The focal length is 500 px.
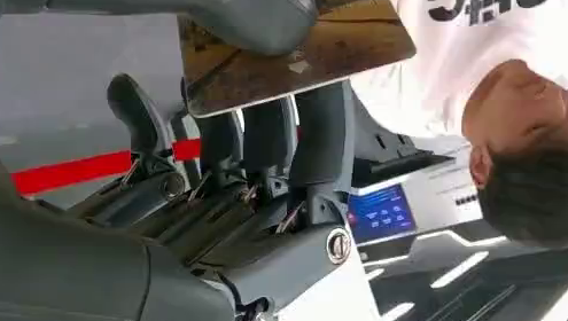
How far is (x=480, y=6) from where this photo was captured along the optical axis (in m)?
0.725

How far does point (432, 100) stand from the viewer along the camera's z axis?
753 millimetres

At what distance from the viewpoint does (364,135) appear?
4.579 ft

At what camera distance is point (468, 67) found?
2.381 feet
